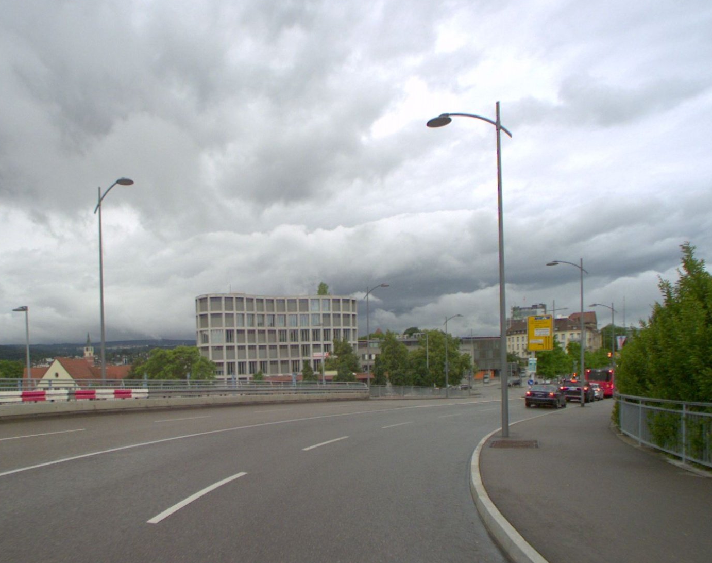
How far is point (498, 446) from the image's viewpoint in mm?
11420

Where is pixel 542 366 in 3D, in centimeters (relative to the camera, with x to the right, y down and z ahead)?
(2201, 1084, 6791)

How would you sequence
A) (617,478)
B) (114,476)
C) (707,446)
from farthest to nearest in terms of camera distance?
(707,446) → (617,478) → (114,476)

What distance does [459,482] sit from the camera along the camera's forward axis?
7847 mm

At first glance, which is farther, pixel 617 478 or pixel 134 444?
pixel 134 444

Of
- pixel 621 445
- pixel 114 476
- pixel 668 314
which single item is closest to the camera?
pixel 114 476

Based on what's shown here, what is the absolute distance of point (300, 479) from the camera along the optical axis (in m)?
7.21

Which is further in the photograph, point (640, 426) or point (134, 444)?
point (640, 426)

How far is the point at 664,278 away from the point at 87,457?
10.6 meters

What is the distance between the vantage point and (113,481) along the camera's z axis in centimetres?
619

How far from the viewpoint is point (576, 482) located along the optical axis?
719 centimetres

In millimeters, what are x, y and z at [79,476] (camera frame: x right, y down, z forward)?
(-4075, 2772, 6364)

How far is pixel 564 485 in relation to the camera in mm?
6955

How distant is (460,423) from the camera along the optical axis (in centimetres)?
1888

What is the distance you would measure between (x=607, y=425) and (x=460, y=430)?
397 cm

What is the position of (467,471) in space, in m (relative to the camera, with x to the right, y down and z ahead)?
(1.78, 3.13, 8.55)

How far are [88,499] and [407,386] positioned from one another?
1902 inches

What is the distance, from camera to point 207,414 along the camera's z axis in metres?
18.1

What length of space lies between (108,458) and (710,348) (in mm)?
9431

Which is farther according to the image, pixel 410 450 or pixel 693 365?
pixel 410 450

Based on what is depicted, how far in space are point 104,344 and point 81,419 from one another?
391 centimetres

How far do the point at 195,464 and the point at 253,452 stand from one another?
1.83 meters

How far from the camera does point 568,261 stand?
3365cm
